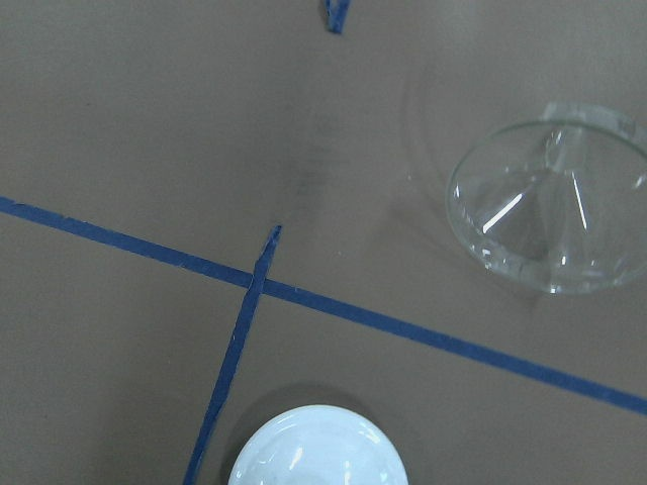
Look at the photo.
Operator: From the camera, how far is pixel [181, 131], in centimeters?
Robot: 31.3 centimeters
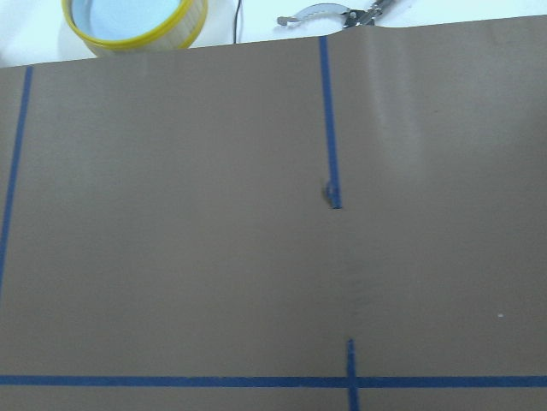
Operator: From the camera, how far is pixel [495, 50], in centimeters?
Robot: 45.8 centimeters
